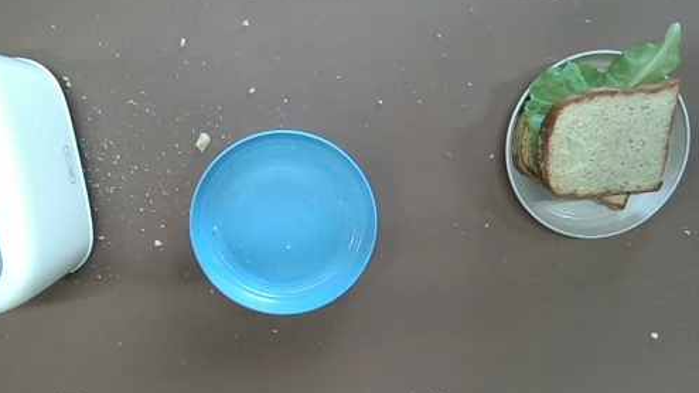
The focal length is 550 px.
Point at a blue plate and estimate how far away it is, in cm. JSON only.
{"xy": [285, 212], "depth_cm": 59.5}
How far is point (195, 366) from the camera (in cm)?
62.5
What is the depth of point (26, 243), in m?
0.44
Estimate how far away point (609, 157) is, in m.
0.54
